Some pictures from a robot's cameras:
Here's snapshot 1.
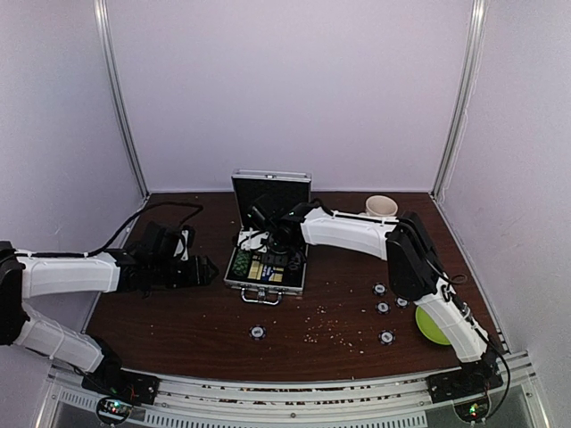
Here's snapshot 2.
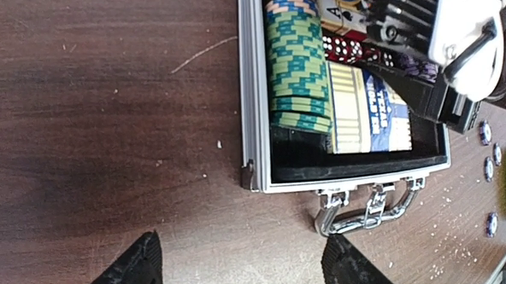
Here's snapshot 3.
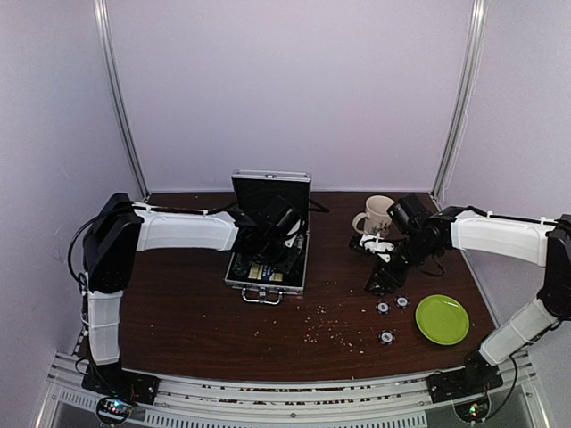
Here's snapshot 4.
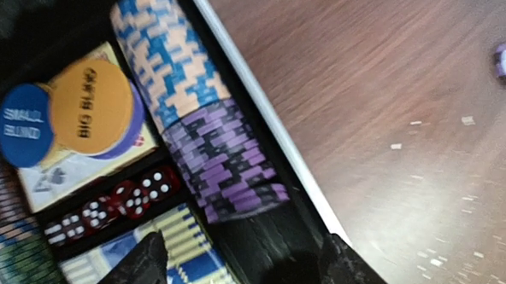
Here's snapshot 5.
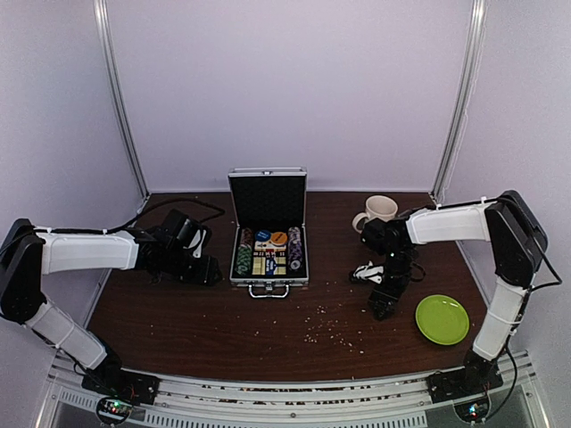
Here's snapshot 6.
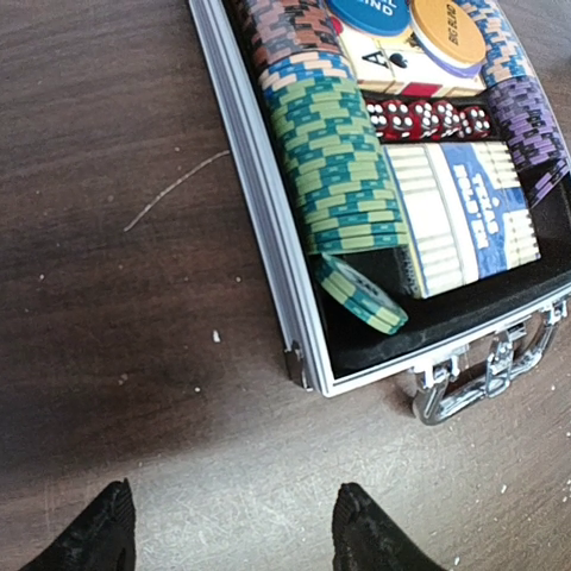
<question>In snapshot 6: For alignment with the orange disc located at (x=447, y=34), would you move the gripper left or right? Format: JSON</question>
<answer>{"answer": "right"}</answer>
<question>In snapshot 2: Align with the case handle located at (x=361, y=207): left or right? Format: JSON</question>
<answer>{"answer": "right"}</answer>
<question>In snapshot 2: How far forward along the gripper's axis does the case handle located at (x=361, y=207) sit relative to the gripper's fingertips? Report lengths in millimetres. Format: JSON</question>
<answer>{"answer_mm": 92}</answer>
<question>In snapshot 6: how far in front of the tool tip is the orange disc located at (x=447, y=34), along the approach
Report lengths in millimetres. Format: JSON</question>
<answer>{"answer_mm": 130}</answer>
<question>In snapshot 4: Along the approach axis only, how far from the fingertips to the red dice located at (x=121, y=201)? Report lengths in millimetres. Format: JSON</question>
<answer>{"answer_mm": 40}</answer>
